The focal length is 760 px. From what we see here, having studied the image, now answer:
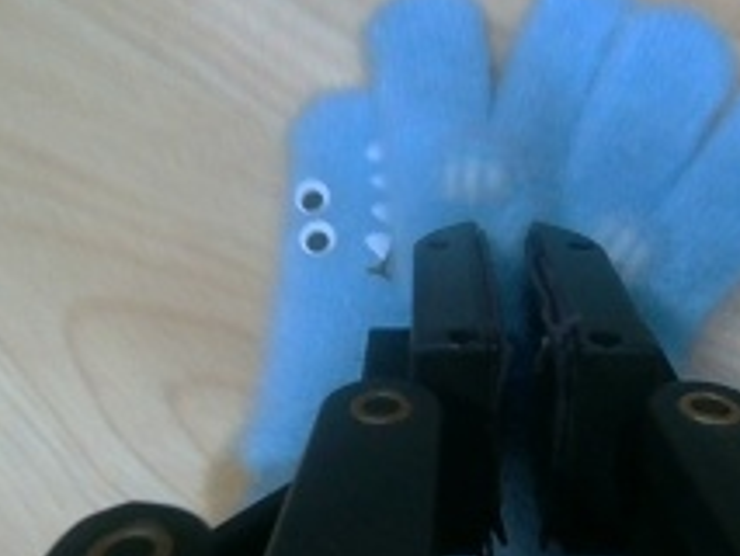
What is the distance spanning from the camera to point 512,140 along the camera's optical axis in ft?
0.336

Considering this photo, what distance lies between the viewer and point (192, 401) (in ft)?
0.386

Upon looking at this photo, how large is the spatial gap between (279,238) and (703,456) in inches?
2.87

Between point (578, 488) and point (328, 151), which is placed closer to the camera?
point (578, 488)

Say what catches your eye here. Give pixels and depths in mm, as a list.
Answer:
- blue glove (592, 102): 107 mm

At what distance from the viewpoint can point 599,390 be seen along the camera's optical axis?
75 mm

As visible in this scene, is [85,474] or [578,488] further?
[85,474]

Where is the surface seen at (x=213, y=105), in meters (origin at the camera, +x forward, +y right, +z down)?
(0.133, -0.027, -0.030)

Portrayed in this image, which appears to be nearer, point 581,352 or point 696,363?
point 581,352

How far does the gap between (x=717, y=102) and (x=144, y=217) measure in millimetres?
91

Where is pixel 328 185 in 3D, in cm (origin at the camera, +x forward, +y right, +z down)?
(10.0, -0.5, -1.2)

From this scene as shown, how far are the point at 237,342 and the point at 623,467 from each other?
6.4 centimetres

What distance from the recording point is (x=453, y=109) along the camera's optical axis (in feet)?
0.337

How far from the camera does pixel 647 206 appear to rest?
0.325 ft

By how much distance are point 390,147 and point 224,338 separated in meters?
0.042

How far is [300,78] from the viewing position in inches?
5.24

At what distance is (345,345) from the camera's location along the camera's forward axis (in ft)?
0.308

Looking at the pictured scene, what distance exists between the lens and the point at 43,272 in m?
0.127
